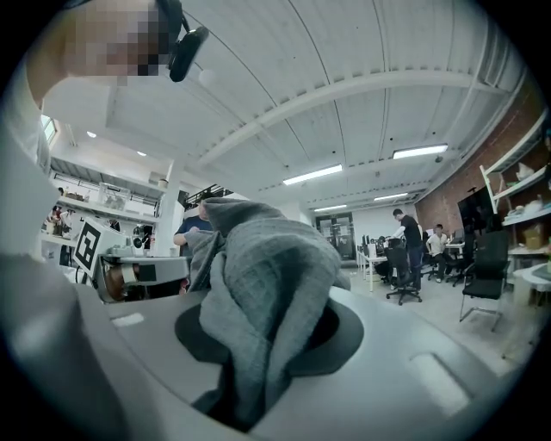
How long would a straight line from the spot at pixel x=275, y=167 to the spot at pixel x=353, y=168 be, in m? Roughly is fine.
About 1.90 metres.
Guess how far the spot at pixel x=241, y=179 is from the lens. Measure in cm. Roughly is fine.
About 340 centimetres.
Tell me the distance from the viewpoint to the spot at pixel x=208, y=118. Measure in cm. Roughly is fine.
About 153 centimetres.
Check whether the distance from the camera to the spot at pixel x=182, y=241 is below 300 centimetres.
Yes.
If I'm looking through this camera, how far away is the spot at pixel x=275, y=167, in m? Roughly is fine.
About 2.90 metres.
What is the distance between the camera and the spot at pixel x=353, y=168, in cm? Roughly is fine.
About 277 centimetres.
